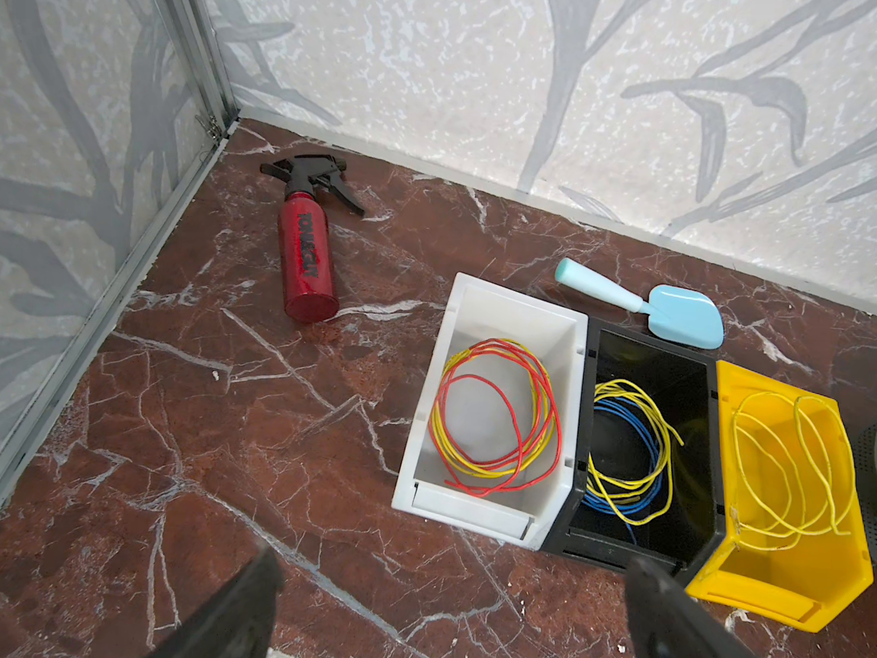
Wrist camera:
In a right-to-left scan of the image, is the black bin @ (x=671, y=371) met before or after the midpoint?
before
For someone being photographed and looking back at this camera, is the yellow bin @ (x=797, y=586) on their left or right?
left
